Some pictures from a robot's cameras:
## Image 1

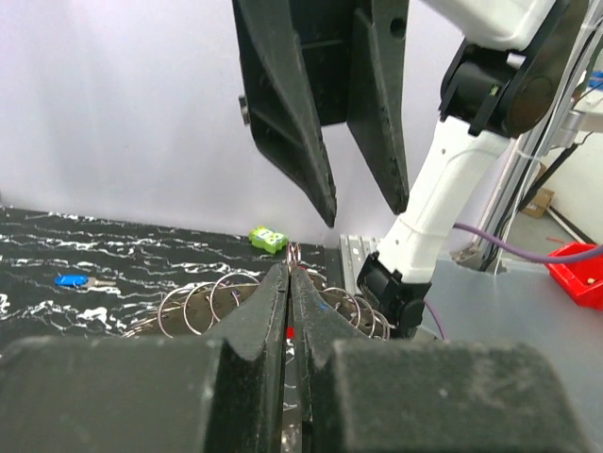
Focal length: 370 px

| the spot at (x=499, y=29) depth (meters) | 0.319 |
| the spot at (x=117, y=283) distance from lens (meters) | 0.595 |
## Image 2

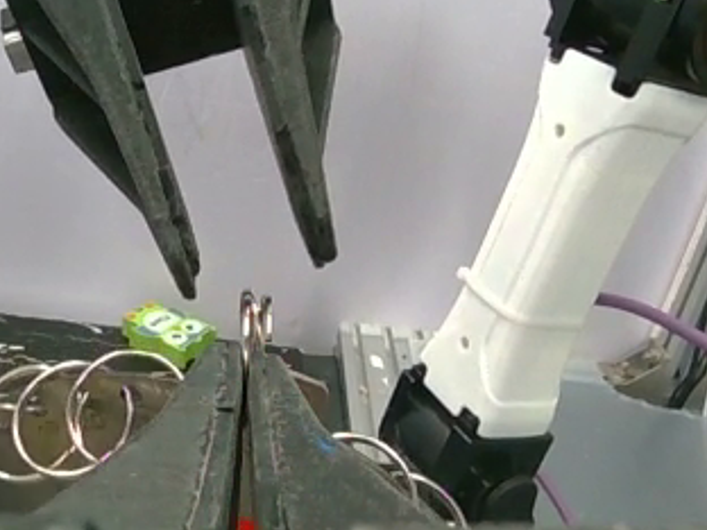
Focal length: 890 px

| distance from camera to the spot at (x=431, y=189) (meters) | 0.763 |
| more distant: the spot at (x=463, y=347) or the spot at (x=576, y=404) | spot at (x=576, y=404) |
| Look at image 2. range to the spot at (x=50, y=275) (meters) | 0.764 |
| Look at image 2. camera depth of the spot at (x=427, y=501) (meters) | 0.500 |
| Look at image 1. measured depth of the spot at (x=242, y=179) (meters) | 0.740 |
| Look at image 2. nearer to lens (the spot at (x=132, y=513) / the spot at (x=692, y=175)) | spot at (x=132, y=513) |
